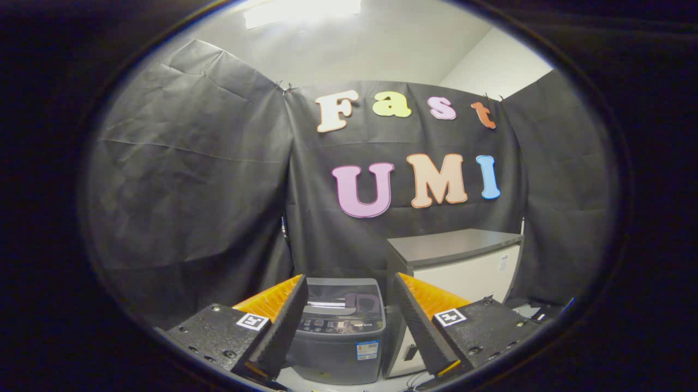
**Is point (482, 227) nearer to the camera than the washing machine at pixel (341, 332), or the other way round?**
the washing machine at pixel (341, 332)

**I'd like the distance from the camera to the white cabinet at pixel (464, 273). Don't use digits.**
thirty-three centimetres

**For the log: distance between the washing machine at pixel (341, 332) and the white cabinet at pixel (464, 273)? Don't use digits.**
thirty-seven centimetres

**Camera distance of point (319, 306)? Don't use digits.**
fifty centimetres

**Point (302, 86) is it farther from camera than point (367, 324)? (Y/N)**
Y

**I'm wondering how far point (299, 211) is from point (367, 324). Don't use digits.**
fifty-nine centimetres

